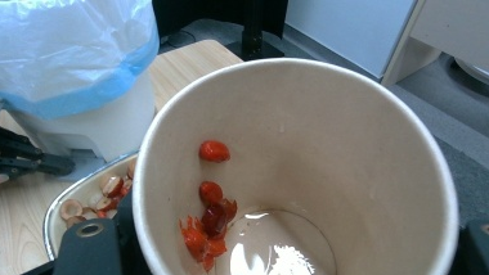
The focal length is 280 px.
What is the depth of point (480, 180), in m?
1.17
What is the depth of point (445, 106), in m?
1.48
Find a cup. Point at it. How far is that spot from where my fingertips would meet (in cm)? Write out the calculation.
Where the fingertips would meet: at (269, 170), depth ≈ 11.2 cm
Cup: at (310, 186), depth ≈ 14.6 cm
Ahead = object depth - fingertip depth = 14.6 - 11.2 = 3.4 cm
Right of the fingertips ≈ 2.4 cm
Down from the fingertips ≈ 1.1 cm
Distance = sqrt(ahead^2 + right^2 + down^2) = sqrt(3.4^2 + 2.4^2 + 1.1^2) = 4.3 cm
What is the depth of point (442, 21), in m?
1.18
